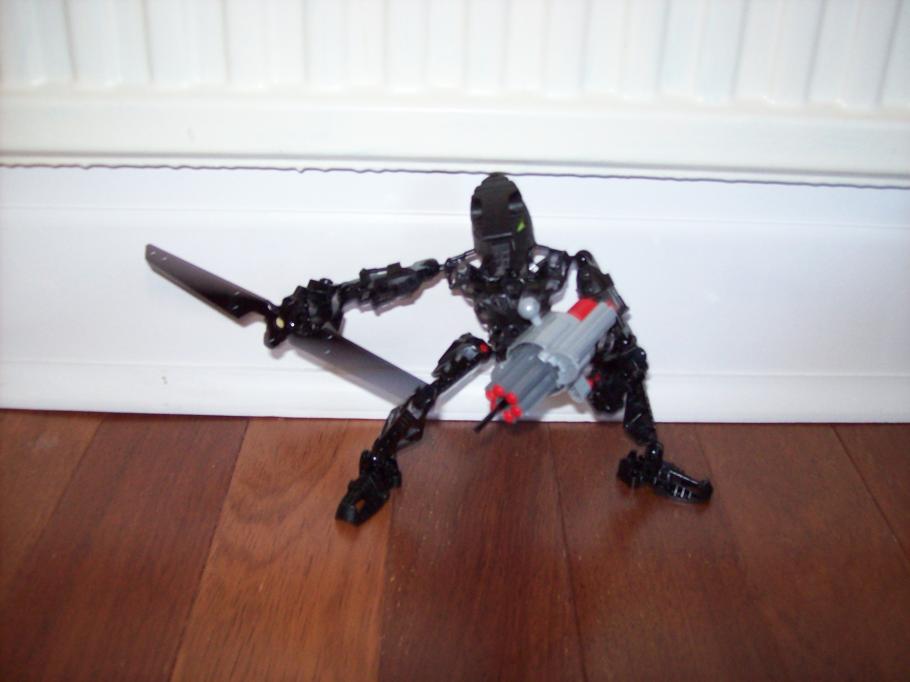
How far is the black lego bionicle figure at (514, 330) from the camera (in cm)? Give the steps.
Opposite edges: (149, 249), (710, 494)
Actual size ~ 30.6 cm
Size in pixels = sqrt((710 - 149)**2 + (494 - 249)**2) = 612 px
Focal length ~ 950 px
Depth = focal length * actual size / size in pixels = 950 * 30.6 / 612 = 47.5 cm
